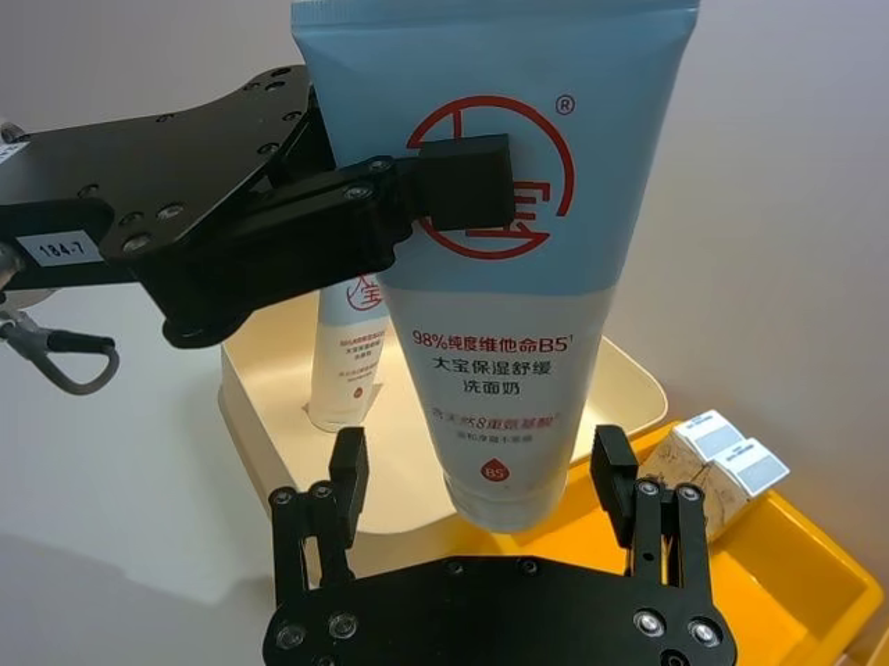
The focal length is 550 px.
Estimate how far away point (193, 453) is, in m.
0.414
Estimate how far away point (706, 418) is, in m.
0.431
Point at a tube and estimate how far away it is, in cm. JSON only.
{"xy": [353, 318], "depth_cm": 39.9}
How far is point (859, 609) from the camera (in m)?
0.358
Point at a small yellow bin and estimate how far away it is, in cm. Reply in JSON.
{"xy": [795, 597], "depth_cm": 41.6}
